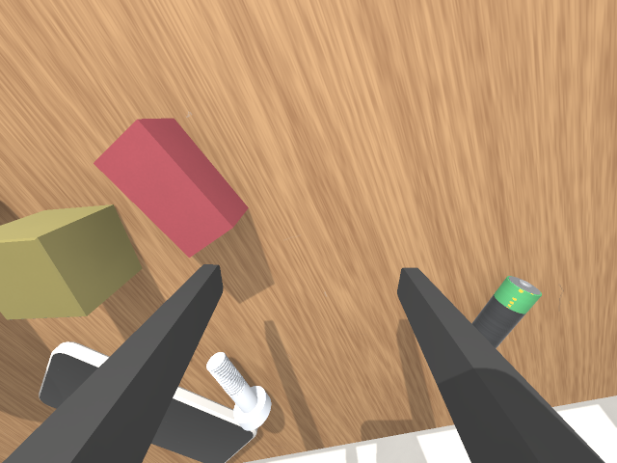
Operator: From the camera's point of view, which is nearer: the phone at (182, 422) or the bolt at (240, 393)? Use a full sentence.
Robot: When the phone at (182, 422) and the bolt at (240, 393) are compared by distance to the camera, the closer is the bolt.
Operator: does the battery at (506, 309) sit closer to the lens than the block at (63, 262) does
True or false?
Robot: false
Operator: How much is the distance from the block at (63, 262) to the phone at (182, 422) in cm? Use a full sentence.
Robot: In the real scene, the block at (63, 262) and the phone at (182, 422) are separated by 15.4 cm, point to point.
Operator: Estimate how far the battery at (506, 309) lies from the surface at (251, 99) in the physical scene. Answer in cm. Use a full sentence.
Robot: The vector from the surface at (251, 99) to the battery at (506, 309) has a length of 14.7 cm.
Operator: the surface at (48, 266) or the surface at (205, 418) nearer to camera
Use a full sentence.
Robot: Looking at the surface at (48, 266) and the surface at (205, 418), what sits nearer the lens is the surface at (48, 266).
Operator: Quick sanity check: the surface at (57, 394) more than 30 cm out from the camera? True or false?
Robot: false
